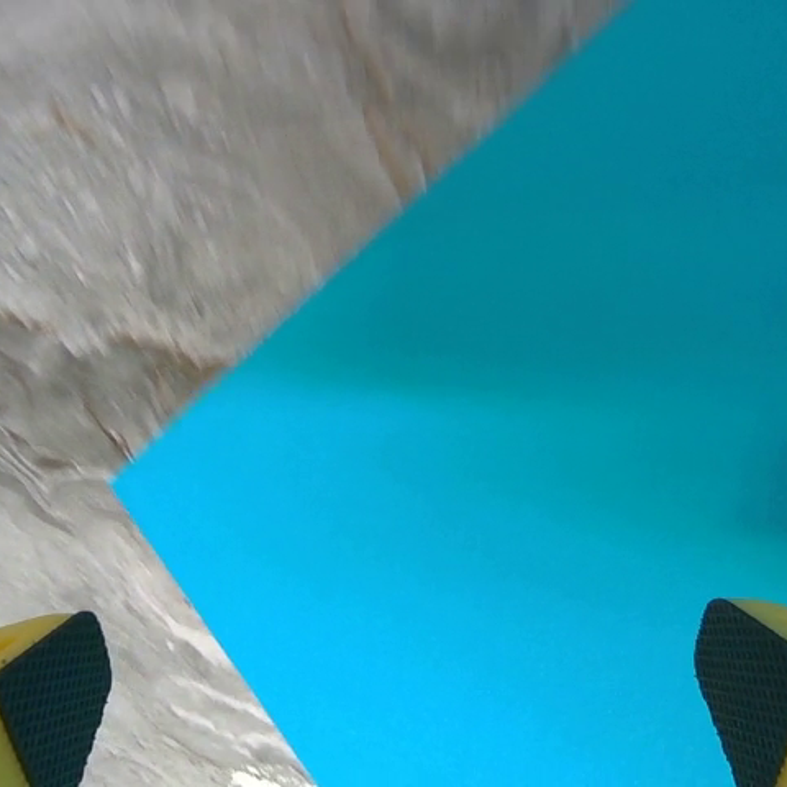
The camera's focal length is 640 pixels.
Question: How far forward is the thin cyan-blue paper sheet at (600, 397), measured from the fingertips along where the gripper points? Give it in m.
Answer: About 0.035 metres, forward only.

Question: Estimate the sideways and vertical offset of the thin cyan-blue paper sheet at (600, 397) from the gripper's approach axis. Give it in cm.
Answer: The gripper should go 3.6 centimetres to the right and 2.2 centimetres up.

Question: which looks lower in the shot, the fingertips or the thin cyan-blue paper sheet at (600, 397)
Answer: In the shot, the fingertips appear lower than the thin cyan-blue paper sheet at (600, 397).

